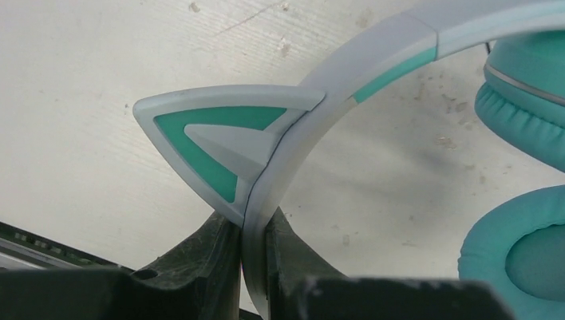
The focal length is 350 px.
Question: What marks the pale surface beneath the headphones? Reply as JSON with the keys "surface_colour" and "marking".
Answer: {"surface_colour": "off-white", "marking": "scuffs and small brownish stains"}

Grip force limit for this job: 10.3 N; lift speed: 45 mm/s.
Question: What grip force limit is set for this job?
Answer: The grip force limit is set to 10.3 N.

Question: How distant is the cat-ear point at [211, 133] from the pale headband at [375, 58]? I need it in mm. No need to be exact. Number only.
Answer: 47

Question: what is distance between the point at [299, 263] and the point at [496, 244]
I need it in mm. No need to be exact. Number only.
Answer: 130

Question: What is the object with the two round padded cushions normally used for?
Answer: It is worn over the ears to listen to sound such as music.

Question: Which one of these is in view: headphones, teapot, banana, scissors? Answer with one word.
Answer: Headphones

